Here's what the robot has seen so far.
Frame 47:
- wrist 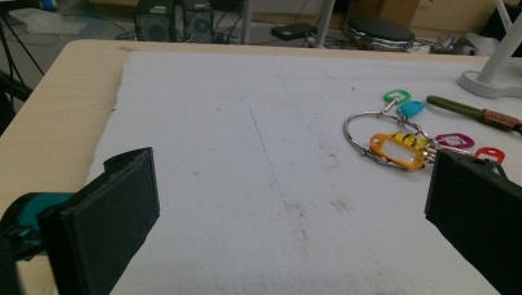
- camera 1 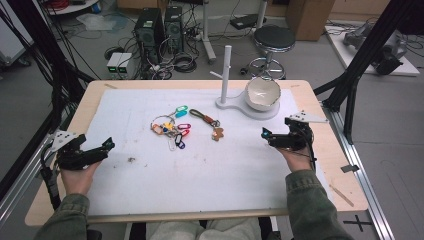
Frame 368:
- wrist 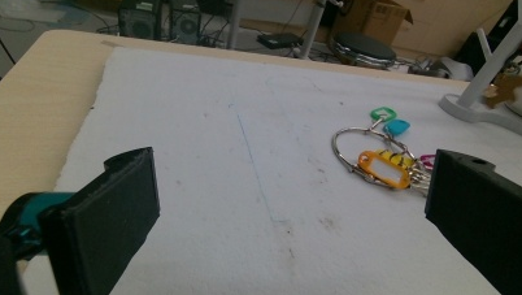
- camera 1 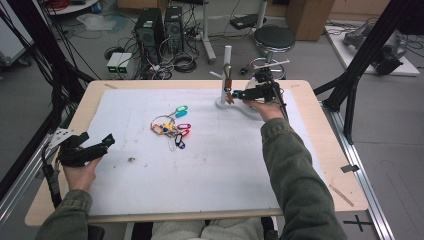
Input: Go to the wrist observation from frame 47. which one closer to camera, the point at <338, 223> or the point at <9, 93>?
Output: point at <338, 223>
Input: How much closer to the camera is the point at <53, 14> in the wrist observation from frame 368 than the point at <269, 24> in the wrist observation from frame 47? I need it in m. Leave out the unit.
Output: 0.596
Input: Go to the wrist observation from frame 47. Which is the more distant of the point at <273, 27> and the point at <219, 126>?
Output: point at <273, 27>
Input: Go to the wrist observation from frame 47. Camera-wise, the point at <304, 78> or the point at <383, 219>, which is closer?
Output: point at <383, 219>
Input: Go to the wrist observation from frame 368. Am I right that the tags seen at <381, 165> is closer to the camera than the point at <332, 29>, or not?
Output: Yes.
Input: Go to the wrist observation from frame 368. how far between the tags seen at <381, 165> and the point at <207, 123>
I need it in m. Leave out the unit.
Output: 0.165
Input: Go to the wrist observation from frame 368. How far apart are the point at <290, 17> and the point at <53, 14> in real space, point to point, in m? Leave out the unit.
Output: 1.678
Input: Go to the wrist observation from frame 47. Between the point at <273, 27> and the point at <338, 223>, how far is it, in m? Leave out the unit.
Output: 2.368
